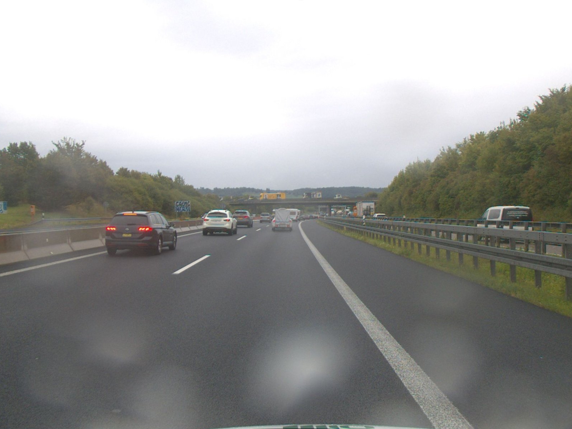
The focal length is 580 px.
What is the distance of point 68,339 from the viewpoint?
709cm

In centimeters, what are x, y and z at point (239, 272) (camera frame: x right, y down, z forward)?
(-117, 140, 1463)

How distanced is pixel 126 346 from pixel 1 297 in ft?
15.9

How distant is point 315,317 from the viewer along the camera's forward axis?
27.9 feet

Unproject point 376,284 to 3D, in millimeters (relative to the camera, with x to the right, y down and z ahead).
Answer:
(1971, 1439, 12457)

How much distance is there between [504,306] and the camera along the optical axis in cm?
971

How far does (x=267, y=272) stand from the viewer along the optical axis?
1490 centimetres

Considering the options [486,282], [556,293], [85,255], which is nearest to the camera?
[556,293]

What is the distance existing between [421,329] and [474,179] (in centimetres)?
6611

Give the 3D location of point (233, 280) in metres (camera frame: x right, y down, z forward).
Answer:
(-1.18, 1.43, 13.11)

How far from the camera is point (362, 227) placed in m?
37.5

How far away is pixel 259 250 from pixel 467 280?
1175 cm

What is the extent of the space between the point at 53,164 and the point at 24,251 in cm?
5799

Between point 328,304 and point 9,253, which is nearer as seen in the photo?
point 328,304

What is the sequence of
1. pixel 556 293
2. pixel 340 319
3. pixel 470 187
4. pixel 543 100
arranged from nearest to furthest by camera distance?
pixel 340 319
pixel 556 293
pixel 543 100
pixel 470 187

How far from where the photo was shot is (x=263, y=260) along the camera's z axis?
1835cm

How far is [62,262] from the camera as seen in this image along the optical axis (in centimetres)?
1703

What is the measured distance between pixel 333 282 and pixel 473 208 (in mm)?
59998

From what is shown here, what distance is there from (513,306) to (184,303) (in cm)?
558

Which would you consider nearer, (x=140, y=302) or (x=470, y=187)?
(x=140, y=302)

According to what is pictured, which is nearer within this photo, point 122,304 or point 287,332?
point 287,332

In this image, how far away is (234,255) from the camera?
2044 centimetres

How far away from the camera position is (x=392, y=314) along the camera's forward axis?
8855 mm
